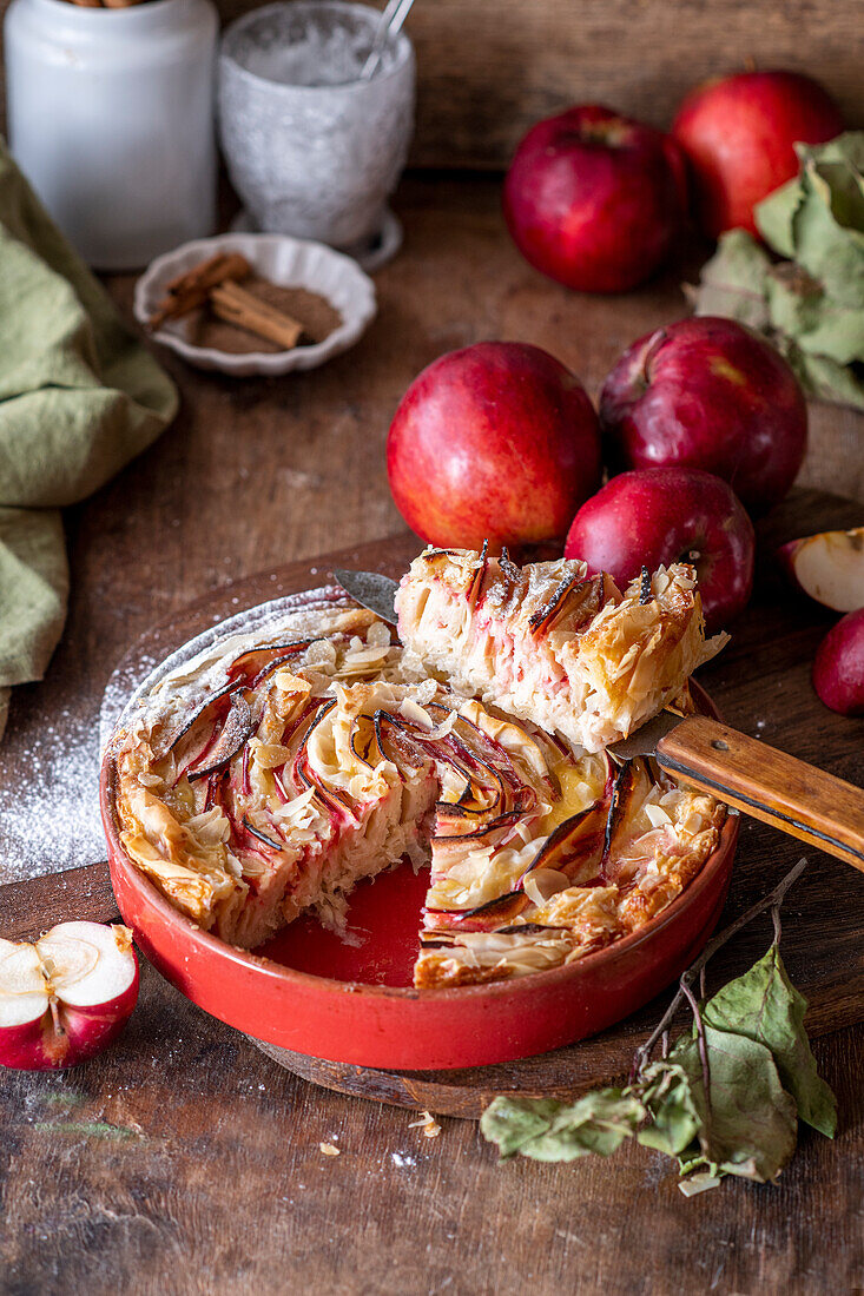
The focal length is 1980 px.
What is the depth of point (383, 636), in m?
0.734
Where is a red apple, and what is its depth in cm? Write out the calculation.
Position in the image: (493, 445)
Edge pixels: (397, 501), (587, 397)
Size in pixels = √((587 − 397)² + (501 − 397)²) = 217 px
Actual size ≈ 8.6 cm
Distance = focal length × actual size ÷ size in pixels = 1980 × 8.6 ÷ 217 = 78.5 cm
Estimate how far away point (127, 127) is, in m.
0.974
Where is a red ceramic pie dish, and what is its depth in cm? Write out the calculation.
Position in the image: (401, 1005)
Edge pixels: (142, 947), (671, 979)
Size in pixels = √((671 − 142)² + (979 − 947)²) = 530 px
Actual size ≈ 16.9 cm
Distance = focal length × actual size ÷ size in pixels = 1980 × 16.9 ÷ 530 = 63.1 cm
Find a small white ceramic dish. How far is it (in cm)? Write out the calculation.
Position in the image: (276, 270)
Edge pixels: (137, 298), (373, 298)
Size in pixels = 373 − 137 = 236 px
Actual size ≈ 11.8 cm
Distance = focal length × actual size ÷ size in pixels = 1980 × 11.8 ÷ 236 = 99.0 cm
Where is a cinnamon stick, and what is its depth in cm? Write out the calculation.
Position in the image: (198, 285)
Edge pixels: (150, 322), (242, 256)
Size in pixels = √((242 − 150)² + (322 − 256)²) = 113 px
Actual size ≈ 5.6 cm
Distance = focal length × actual size ÷ size in pixels = 1980 × 5.6 ÷ 113 = 98.1 cm
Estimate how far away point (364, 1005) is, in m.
0.617
